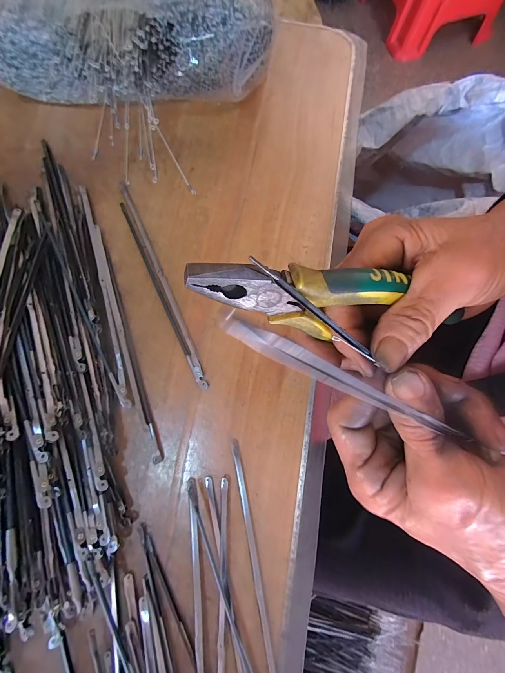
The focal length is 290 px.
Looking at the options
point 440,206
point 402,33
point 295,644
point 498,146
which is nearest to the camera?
point 295,644

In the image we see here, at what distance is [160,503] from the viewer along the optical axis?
0.663ft

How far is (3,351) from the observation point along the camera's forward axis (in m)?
0.19

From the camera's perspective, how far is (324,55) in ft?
0.96

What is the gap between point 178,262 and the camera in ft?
0.78

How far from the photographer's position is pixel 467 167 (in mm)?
560

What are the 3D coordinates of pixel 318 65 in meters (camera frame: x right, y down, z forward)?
(0.064, -0.266, 0.288)

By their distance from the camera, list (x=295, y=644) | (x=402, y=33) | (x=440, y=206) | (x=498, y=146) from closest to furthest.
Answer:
(x=295, y=644), (x=440, y=206), (x=498, y=146), (x=402, y=33)

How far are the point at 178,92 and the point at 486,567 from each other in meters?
0.39

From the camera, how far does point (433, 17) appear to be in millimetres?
1016

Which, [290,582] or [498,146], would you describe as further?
[498,146]

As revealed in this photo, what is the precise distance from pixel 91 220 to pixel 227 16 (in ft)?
0.59

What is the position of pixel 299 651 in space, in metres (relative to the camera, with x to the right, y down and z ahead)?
(0.030, 0.201, 0.187)

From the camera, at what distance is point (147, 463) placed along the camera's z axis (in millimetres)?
206

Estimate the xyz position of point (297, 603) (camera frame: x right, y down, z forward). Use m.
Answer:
(0.029, 0.174, 0.192)

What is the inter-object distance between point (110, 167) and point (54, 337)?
0.16m

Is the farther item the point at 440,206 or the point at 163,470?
the point at 440,206

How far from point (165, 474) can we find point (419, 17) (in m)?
1.58

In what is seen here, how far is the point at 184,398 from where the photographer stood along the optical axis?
8.64 inches

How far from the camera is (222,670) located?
17.9 cm

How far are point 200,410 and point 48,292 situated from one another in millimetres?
143

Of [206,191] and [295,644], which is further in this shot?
[206,191]

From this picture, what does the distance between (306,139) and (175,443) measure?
28.7 cm
